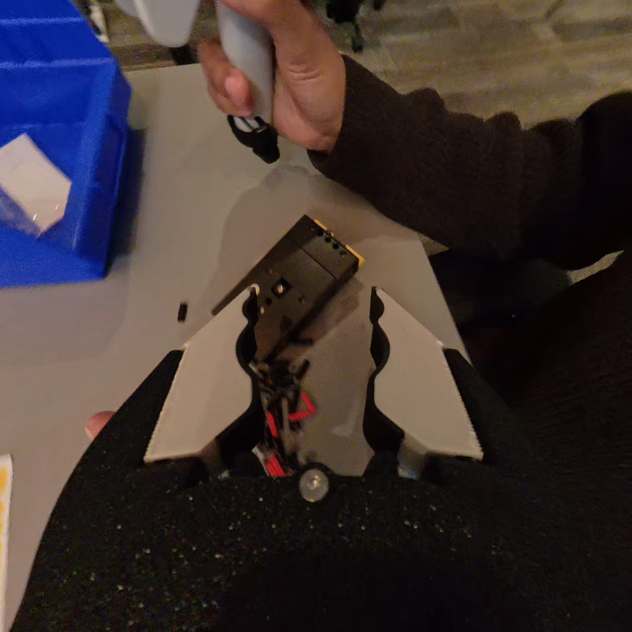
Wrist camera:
Under 16 cm from the camera, the spot at x=231, y=372? Return a boolean.
True
How much distance lies between the grey table at x=171, y=137 and the spot at x=231, y=372, point to point? (Unit: cm) Just the number.
31.4
Depth to the grey table at x=171, y=137, please. (Unit: cm) Just the number.
28.1
Work out how far the spot at x=509, y=170 is from the camera's viewpoint. (Unit: cm) Just the number.
22.4
Estimate the camera's range to the spot at x=26, y=409. (Unit: cm) Just the number.
19.8
Depth-wise, the spot at x=576, y=112 or the spot at x=476, y=204: which comes first?
spot at x=476, y=204
closer to camera: the spot at x=219, y=319 or the spot at x=497, y=392?
spot at x=219, y=319
